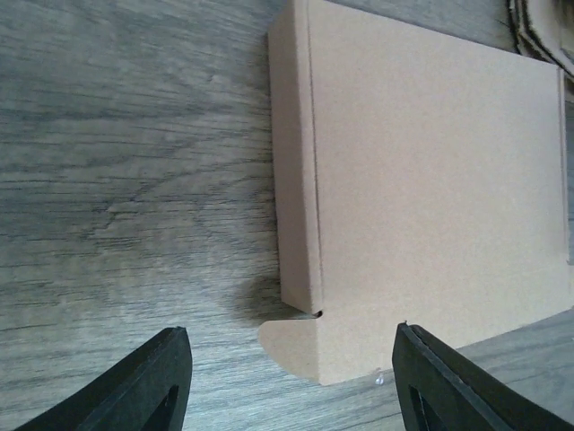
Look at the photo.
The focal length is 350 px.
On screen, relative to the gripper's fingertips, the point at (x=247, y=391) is lower.
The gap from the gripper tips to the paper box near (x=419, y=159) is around 11.4 cm.
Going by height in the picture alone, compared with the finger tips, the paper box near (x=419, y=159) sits higher.
